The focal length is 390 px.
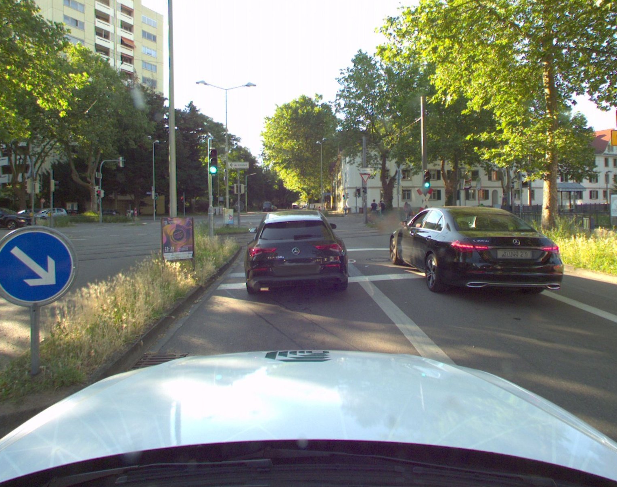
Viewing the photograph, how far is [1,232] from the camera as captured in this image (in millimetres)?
22918

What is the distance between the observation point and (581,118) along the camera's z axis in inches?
1952

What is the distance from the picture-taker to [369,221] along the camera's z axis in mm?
32216

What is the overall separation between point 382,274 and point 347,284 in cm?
177

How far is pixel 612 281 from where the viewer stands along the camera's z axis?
8.07 m

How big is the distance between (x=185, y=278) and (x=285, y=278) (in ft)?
7.51

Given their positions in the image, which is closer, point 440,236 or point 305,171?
point 440,236

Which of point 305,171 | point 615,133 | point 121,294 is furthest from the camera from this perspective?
point 305,171

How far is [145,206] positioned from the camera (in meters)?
62.2

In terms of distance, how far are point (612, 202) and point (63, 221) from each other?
36470mm

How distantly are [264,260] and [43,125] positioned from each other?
123 ft

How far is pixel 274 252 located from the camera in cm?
610

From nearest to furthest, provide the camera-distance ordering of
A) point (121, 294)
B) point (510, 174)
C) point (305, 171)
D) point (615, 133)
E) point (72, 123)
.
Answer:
point (121, 294)
point (615, 133)
point (72, 123)
point (510, 174)
point (305, 171)

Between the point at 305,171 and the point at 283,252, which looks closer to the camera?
the point at 283,252

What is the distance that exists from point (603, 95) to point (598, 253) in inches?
486

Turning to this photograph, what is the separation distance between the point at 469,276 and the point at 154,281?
5.08 meters

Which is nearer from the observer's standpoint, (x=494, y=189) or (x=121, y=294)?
(x=121, y=294)

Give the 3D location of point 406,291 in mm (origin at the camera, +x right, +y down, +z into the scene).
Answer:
(1628, 773, 6809)

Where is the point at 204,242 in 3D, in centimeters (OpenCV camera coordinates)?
(-348, -4, 1288)

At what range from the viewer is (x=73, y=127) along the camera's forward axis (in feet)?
120

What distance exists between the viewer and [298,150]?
59571 mm

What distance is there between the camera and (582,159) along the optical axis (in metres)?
48.4

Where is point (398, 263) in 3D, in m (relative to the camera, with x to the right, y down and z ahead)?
(2.11, 0.44, 9.52)
